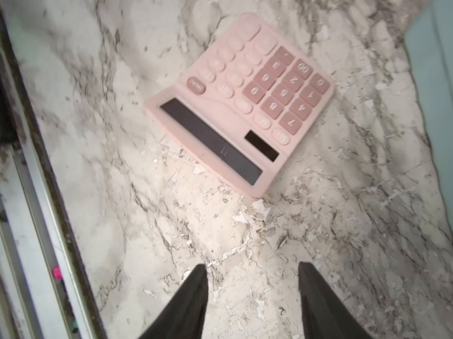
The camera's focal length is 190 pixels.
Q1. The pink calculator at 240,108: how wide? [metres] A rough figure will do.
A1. 0.12 metres.

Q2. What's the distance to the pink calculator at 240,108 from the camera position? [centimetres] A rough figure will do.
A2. 17 centimetres.

